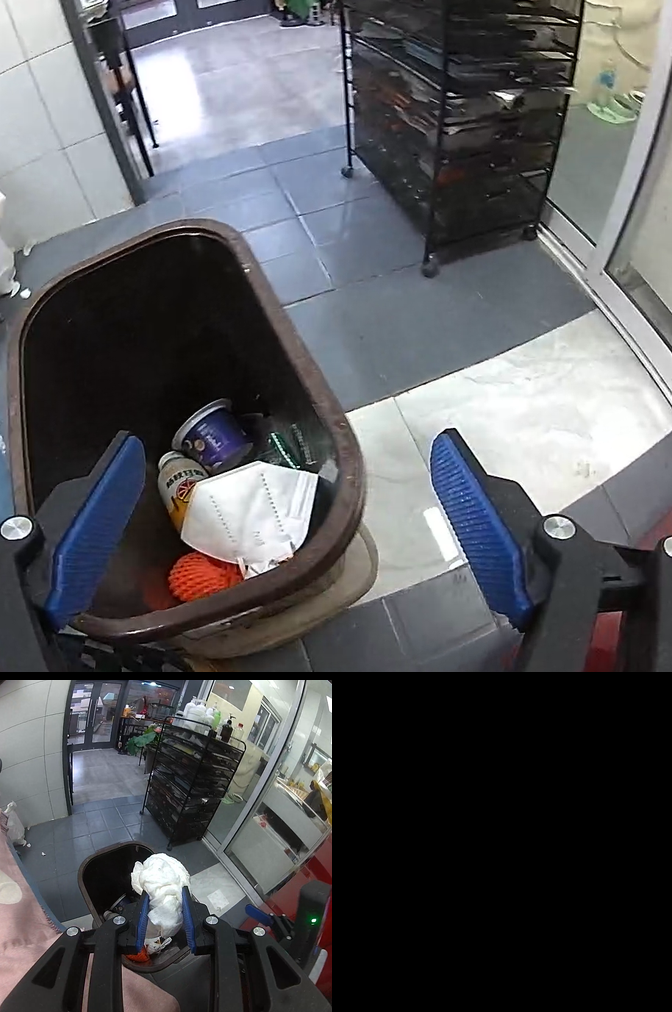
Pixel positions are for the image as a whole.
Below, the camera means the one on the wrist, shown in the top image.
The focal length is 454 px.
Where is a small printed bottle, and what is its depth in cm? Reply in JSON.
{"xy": [178, 486], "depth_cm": 44.9}
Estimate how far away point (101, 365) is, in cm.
41.9
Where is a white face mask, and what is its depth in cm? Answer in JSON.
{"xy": [252, 512], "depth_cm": 39.8}
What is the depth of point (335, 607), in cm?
45.6
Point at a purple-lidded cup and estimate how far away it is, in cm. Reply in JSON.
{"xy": [215, 434], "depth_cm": 50.3}
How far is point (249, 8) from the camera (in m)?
3.515
